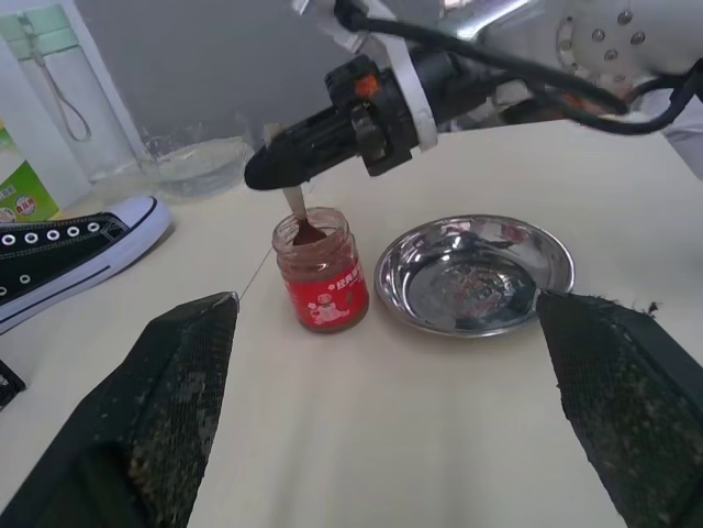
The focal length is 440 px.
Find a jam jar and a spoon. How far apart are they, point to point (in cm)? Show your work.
Jam jar: at (323, 276), depth ~ 29.0 cm
Spoon: at (297, 212), depth ~ 29.7 cm
Offset across the image ~ 4.7 cm
Depth offset = 29.7 - 29.0 = 0.7 cm
Total distance = sqrt(offset across the image**2 + depth offset**2) = sqrt(4.7**2 + 0.7**2) = 4.8 cm
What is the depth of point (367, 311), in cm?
33.4
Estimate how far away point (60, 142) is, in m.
0.559
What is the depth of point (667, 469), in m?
0.060
